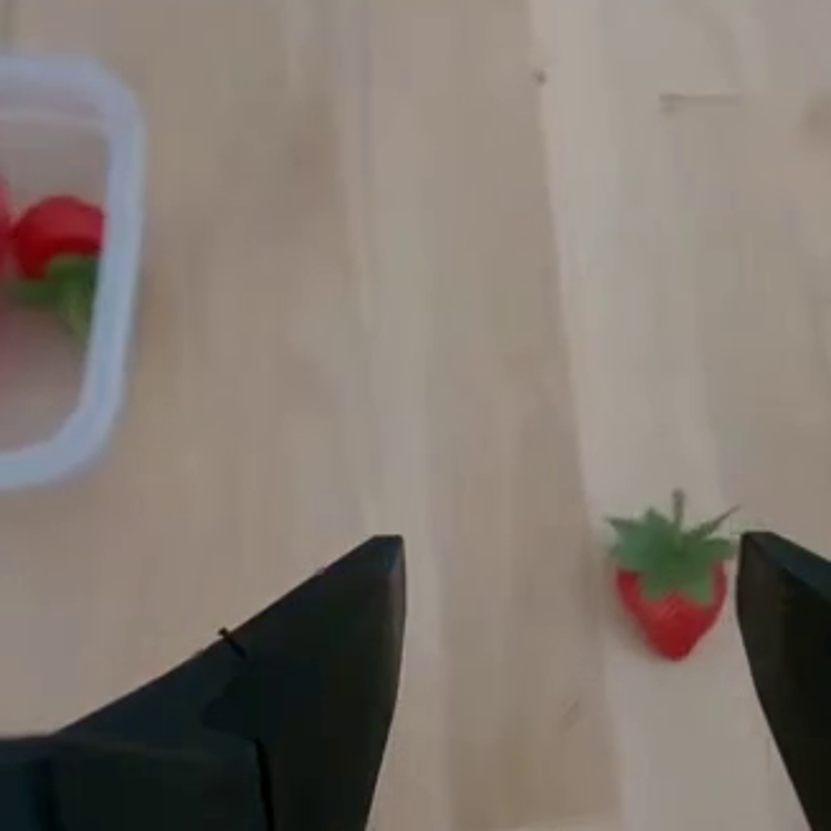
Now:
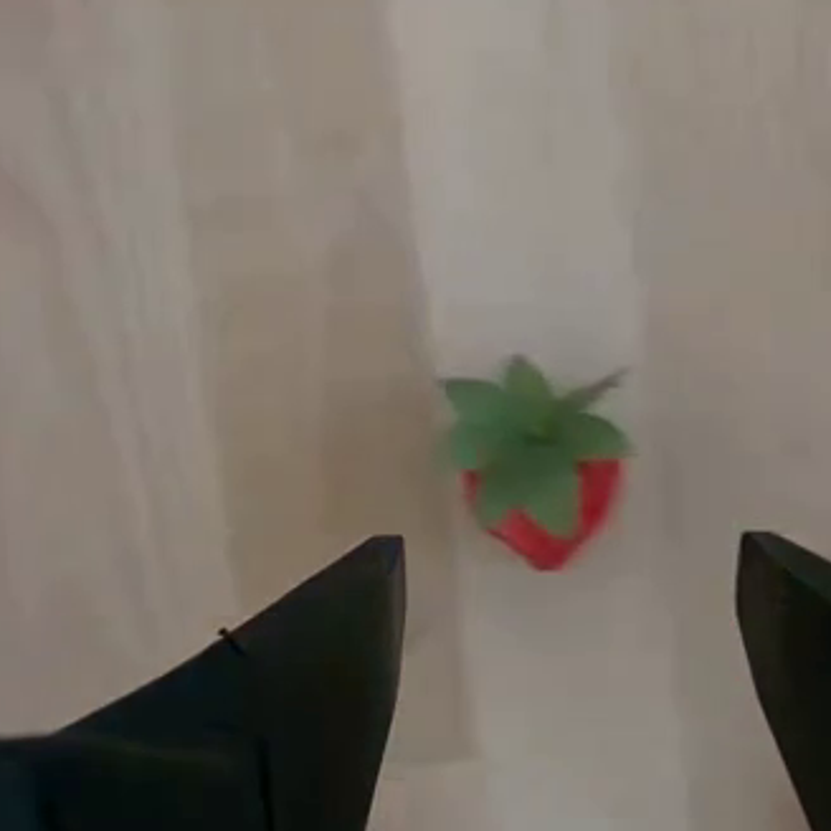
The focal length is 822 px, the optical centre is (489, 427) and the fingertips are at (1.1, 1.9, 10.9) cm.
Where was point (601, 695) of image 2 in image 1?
[714, 767]
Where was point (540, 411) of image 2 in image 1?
[677, 535]
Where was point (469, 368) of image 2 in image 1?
[622, 513]
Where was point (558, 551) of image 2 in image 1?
[687, 641]
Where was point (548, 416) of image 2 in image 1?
[681, 539]
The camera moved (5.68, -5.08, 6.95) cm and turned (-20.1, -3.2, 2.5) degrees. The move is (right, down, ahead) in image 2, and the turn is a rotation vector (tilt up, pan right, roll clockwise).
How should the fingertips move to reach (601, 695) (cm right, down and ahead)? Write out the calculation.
In image 1: (714, 767)
Lens distortion: small
Corrected for the turn = (714, 767) rotated by (20.1, 3.2, -2.5) degrees = (754, 454)
Disparity in y = 454 - 695 = -241 px
Pixels from centre = 454 - 427 = 27 px
Depth = (focal length * move down - pixels from centre * move ahead) / disparity = (822 * (-5.08) - 27 * 6.95) / (-241) = (-4175.76 - 187.65) / (-241) = -4363.41 / (-241) = 18.1 cm
Right of the camera = (x - centre x) * depth / focal length = (601 - 489) * 18.1 / 822 = 2.5 cm
Down from the camera = (y - centre y) * depth / focal length = (695 - 427) * 18.1 / 822 = 5.9 cm
Offset = (right, down, depth) - fingertips = (2.5, 5.9, 18.1) - (1.1, 1.9, 10.9) = (1.4, 4.0, 7.2) cm
Between the fingers? no
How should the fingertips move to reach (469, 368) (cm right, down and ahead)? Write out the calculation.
In image 1: (622, 513)
Lens distortion: small
Corrected for the turn = (622, 513) rotated by (20.1, 3.2, -2.5) degrees = (672, 212)
Disparity in x = 672 - 469 = 203 px
Pixels from centre = 672 - 489 = 183 px
Depth = (focal length * move right - pixels from centre * move ahead) / disparity = (822 * 5.68 - 183 * 6.95) / 203 = (4668.96 - 1271.85) / 203 = 3397.11 / 203 = 16.7 cm
Right of the camera = (x - centre x) * depth / focal length = (469 - 489) * 16.7 / 822 = -0.4 cm
Down from the camera = (y - centre y) * depth / focal length = (368 - 427) * 16.7 / 822 = -1.2 cm
Offset = (right, down, depth) - fingertips = (-0.4, -1.2, 16.7) - (1.1, 1.9, 10.9) = (-1.5, -3.1, 5.8) cm
Between the fingers? no
